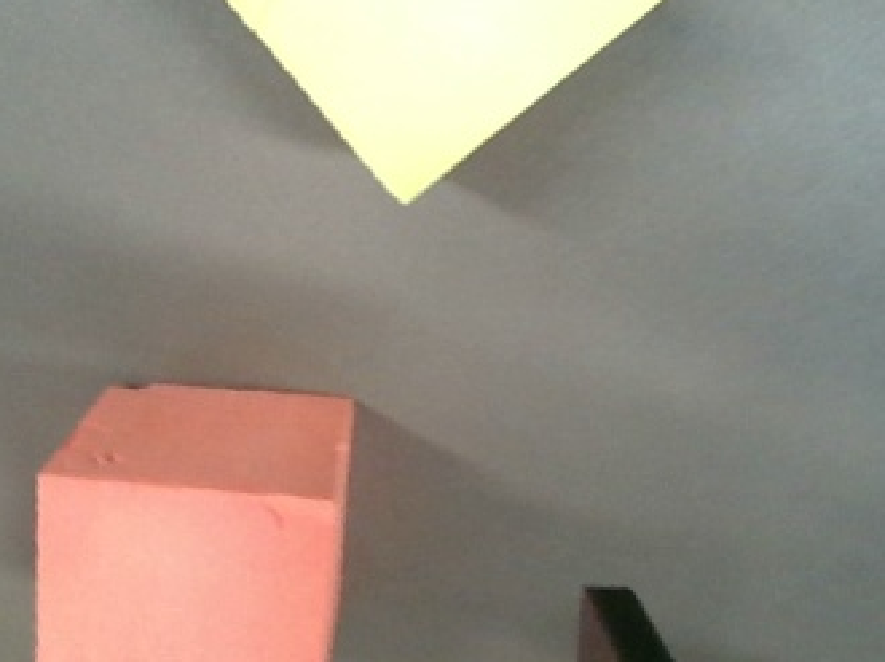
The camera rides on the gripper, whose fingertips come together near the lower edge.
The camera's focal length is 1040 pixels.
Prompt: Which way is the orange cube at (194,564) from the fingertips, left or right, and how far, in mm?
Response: 20 to the left

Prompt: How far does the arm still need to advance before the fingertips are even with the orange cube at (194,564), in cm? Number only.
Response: 4.7

